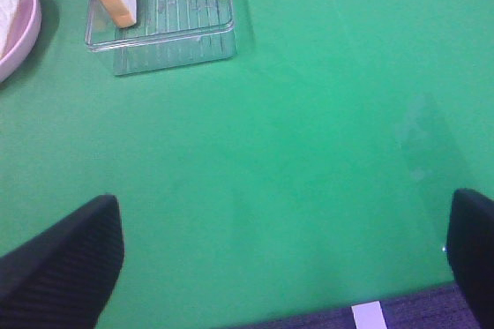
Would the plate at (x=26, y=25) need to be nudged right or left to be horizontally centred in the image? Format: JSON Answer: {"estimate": "right"}
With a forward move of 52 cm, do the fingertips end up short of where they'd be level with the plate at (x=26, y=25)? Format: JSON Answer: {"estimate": false}
